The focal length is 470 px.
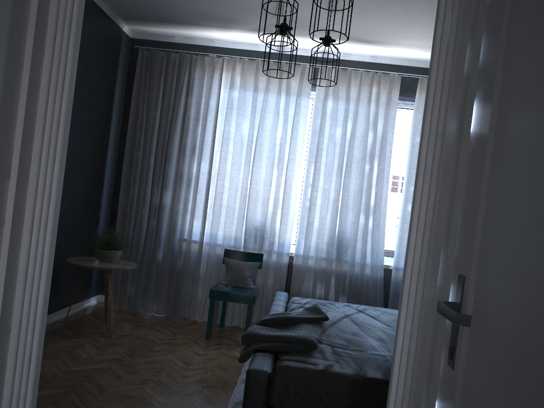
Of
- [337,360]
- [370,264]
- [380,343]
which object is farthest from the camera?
[370,264]

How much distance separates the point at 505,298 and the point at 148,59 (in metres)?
4.85

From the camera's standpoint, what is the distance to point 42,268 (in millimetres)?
1301

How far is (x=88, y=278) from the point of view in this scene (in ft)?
16.1

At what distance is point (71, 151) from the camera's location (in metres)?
4.24

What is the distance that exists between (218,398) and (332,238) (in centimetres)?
219

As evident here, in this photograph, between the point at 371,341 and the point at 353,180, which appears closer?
the point at 371,341

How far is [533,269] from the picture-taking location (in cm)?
76

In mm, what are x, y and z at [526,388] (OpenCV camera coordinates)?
(400, 278, 740)

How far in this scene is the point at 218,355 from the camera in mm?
3906

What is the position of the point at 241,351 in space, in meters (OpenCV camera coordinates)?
(-0.15, 0.71, 2.39)

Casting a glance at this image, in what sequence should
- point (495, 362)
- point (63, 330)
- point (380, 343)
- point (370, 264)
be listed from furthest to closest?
1. point (370, 264)
2. point (63, 330)
3. point (380, 343)
4. point (495, 362)

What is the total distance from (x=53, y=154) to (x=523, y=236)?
115cm

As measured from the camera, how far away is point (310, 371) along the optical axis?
2.17 m

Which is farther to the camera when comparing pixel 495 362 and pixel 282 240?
pixel 282 240

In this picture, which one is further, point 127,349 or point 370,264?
point 370,264

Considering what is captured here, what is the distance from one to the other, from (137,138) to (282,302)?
251 cm

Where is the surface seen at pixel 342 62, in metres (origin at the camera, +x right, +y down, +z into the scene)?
(0.75, -1.60, 5.05)

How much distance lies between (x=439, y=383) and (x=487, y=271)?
0.35 metres

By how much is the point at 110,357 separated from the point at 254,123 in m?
2.62

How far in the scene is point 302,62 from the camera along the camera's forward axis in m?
5.08

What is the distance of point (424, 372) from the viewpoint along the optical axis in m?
1.19

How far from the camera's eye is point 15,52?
3.84ft
